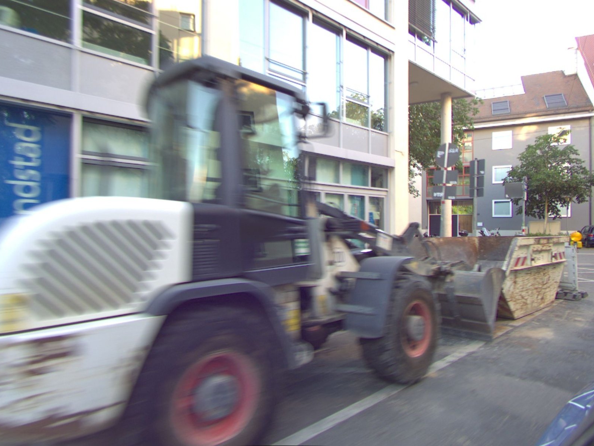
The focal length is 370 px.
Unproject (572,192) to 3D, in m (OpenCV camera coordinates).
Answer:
(18.78, -2.03, 25.94)

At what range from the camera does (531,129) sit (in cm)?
3210

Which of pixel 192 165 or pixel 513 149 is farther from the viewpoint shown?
pixel 513 149

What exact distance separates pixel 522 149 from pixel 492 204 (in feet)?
16.6

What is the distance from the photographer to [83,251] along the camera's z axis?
1862 millimetres

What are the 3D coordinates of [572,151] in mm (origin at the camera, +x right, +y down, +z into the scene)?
(19306, -4818, 26630)

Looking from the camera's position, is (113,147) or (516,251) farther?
(516,251)

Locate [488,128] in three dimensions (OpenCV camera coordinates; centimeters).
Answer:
(1698, -817, 3350)

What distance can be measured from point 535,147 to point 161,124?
29507 millimetres

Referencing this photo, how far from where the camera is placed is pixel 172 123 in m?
3.12

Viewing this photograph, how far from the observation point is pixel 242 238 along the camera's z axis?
250cm

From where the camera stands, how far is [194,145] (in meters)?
2.71

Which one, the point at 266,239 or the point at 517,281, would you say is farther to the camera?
the point at 517,281

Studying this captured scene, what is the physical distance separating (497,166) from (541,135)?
607 cm

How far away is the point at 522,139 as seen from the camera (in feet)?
106

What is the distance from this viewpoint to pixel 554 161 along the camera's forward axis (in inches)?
1064

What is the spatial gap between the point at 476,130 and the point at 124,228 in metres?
37.1

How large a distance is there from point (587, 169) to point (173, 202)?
101 feet

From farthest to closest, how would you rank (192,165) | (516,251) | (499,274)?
1. (516,251)
2. (499,274)
3. (192,165)

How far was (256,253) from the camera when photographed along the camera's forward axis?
3.49 metres

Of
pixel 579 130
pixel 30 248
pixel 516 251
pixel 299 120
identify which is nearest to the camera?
pixel 30 248

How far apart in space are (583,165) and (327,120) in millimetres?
30243

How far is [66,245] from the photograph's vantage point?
1.79m
